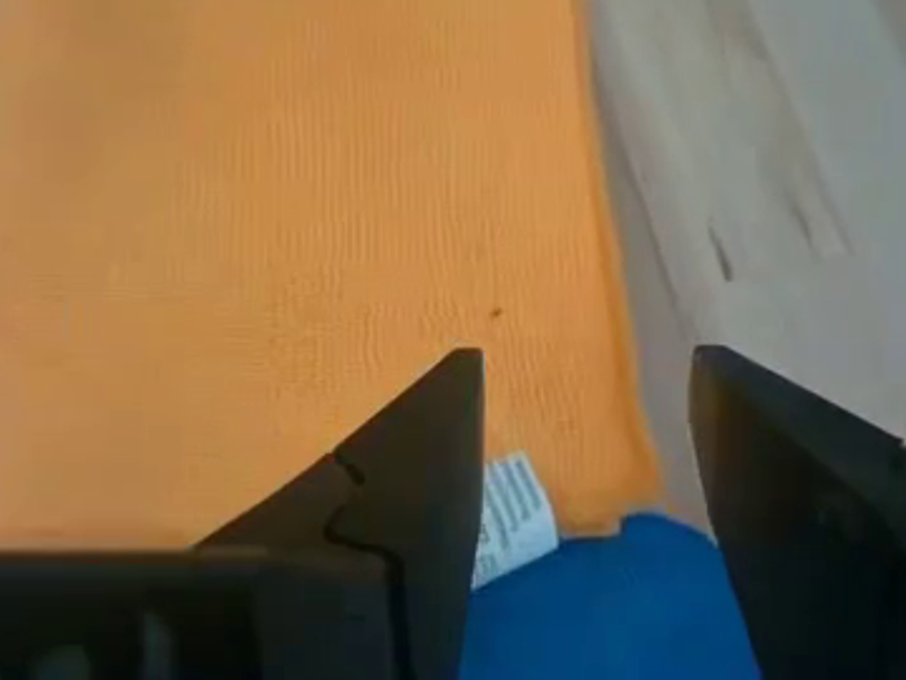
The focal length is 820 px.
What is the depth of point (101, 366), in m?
0.163
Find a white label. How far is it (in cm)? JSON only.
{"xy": [519, 522], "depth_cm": 16.3}
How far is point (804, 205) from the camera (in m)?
0.209
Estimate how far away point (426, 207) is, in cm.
18.9
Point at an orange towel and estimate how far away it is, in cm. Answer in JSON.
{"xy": [280, 195], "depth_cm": 18.3}
